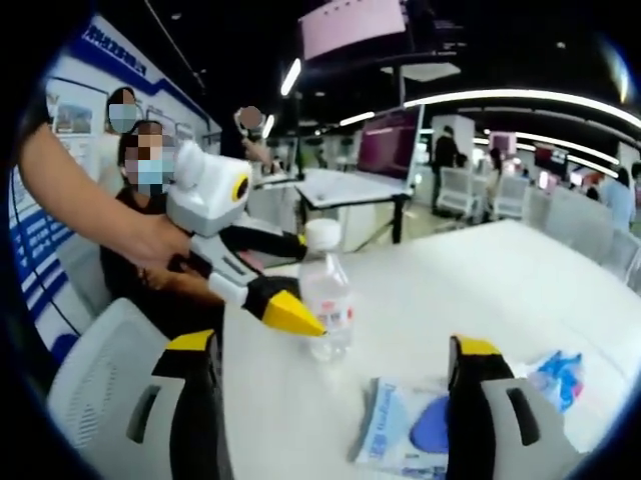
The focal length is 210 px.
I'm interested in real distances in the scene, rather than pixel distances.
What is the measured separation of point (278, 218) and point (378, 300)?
146.5 cm

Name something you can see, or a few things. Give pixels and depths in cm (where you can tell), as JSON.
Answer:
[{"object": "blue packet", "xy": [401, 430]}, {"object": "bottle", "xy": [326, 300], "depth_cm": 19.8}, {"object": "white chair", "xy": [100, 390]}]

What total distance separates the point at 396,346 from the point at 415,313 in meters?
0.08

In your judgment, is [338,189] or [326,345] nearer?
[326,345]

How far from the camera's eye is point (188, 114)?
8.170 ft

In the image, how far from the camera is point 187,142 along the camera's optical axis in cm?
13.0

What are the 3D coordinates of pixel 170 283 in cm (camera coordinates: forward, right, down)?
(45.7, -43.9, 11.1)

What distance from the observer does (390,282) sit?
404 millimetres

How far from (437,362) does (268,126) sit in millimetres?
4856

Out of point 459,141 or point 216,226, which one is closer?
point 216,226

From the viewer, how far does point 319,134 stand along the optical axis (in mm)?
4504

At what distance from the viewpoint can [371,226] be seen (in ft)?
6.31

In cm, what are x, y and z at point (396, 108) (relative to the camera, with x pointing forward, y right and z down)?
(51.6, 19.6, -40.1)

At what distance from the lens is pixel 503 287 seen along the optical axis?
1.110 ft

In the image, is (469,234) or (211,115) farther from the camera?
(211,115)

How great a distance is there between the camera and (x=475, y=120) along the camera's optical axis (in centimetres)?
344.3

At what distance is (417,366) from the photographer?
221mm

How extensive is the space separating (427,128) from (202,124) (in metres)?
4.83
